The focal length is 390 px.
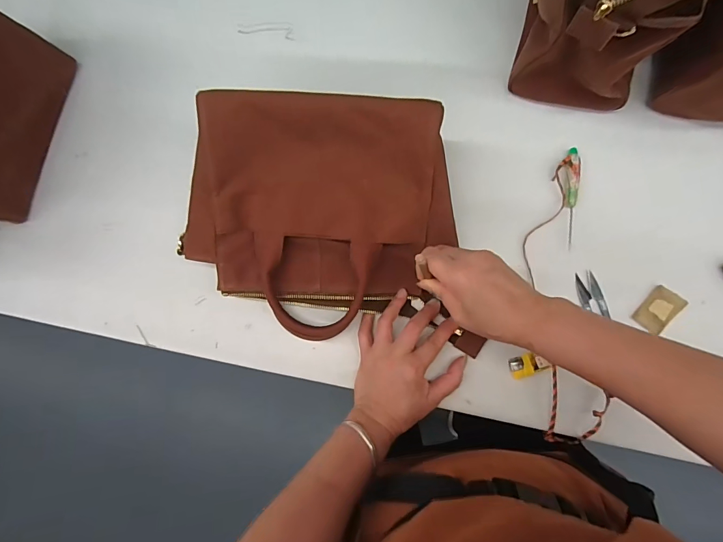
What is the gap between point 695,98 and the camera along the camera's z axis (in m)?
0.386

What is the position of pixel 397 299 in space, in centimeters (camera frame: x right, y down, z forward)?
(4.1, 3.2, 43.6)

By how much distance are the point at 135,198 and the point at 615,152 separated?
0.596 m

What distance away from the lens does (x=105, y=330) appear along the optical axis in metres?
0.483

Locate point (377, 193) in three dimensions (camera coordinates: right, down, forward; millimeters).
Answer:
(16, -77, 383)

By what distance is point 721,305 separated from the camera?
0.405 metres

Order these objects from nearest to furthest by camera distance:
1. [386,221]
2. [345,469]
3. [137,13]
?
1. [345,469]
2. [386,221]
3. [137,13]

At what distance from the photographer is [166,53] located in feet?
1.680

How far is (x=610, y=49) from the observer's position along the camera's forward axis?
343mm

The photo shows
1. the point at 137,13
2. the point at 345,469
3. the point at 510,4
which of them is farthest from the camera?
the point at 137,13

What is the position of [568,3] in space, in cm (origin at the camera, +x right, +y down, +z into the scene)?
(17.8, -23.0, 33.1)

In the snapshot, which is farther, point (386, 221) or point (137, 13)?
point (137, 13)

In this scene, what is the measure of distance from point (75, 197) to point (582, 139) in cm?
64.5

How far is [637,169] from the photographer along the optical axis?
431 millimetres

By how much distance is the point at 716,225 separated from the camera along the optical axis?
406 mm

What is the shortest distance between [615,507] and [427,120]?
1.188 ft

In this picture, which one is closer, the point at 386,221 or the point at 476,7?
the point at 386,221

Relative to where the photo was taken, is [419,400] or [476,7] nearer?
[419,400]

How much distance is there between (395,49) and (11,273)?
58.0 cm

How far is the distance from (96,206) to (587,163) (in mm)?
616

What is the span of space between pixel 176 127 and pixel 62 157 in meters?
0.162

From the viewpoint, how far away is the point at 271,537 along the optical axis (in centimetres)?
28.3

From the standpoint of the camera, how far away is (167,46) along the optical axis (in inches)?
20.23
